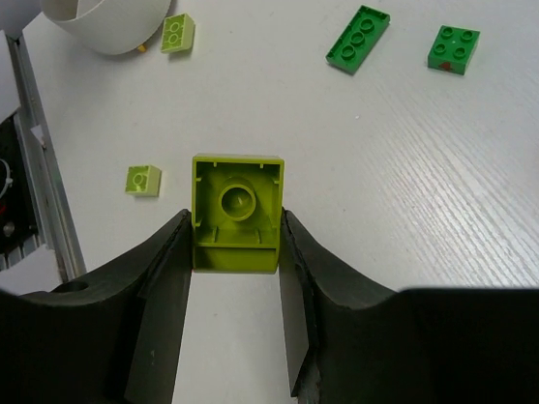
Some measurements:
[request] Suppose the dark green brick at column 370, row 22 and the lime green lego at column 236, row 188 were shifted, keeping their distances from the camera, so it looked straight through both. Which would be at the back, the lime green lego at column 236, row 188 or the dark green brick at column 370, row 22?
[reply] the dark green brick
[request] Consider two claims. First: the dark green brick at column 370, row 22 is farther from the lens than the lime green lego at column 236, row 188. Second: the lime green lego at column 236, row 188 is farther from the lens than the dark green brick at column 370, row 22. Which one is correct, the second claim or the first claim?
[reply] the first claim
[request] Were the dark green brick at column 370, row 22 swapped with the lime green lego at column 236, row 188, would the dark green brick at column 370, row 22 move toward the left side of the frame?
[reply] yes
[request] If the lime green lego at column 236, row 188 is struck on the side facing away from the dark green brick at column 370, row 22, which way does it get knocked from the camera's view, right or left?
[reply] right
